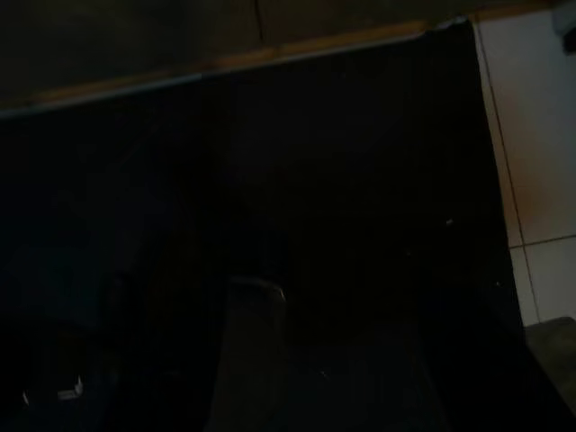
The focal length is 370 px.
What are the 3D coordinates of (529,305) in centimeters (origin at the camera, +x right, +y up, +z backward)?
(43.9, -17.9, -64.6)

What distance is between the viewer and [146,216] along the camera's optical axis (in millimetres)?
660

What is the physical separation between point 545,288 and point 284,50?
0.630m

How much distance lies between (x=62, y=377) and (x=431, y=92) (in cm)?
70.5

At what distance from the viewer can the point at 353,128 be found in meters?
0.654

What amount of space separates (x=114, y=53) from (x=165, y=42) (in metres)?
0.073

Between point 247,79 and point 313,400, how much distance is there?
1.928 feet

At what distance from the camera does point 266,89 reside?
0.658 metres

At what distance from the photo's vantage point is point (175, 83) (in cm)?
66.0

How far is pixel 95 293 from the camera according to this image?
0.655 metres

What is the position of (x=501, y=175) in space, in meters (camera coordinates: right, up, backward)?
(0.391, 0.058, -0.653)

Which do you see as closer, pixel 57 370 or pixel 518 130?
pixel 57 370

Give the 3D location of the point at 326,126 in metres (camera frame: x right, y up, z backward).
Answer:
(0.071, 0.146, -0.655)

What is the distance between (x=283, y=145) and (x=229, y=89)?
0.143 m

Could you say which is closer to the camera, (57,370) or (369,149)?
(57,370)

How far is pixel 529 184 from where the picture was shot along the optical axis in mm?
653

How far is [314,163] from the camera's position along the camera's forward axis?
25.76 inches

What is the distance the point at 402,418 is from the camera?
2.069ft

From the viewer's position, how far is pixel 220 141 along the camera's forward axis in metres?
0.659

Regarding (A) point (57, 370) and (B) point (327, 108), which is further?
(B) point (327, 108)

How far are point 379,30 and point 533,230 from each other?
0.450m
